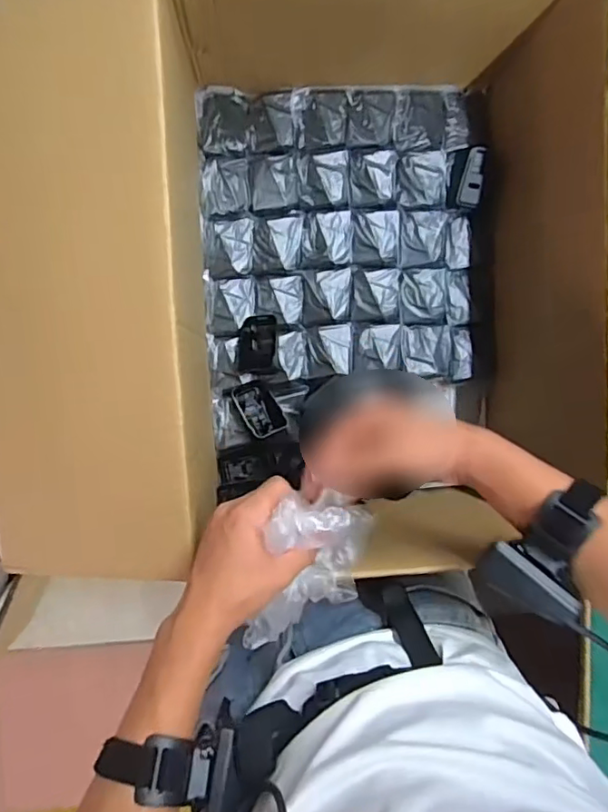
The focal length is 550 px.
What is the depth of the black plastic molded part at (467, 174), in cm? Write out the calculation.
Opposite edges: (474, 146), (464, 209)
Real size: about 7.7 cm
Apparent size = sqrt((474 - 464)^2 + (209 - 146)^2) = 64 px
Depth = focal length * real size / apparent size = 550 * 7.7 / 64 = 66.2 cm
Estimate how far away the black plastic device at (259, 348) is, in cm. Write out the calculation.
Opposite edges: (258, 315), (254, 375)
Real size: about 7.5 cm
Apparent size = sqrt((258 - 254)^2 + (375 - 315)^2) = 60 px
Depth = focal length * real size / apparent size = 550 * 7.5 / 60 = 68.8 cm
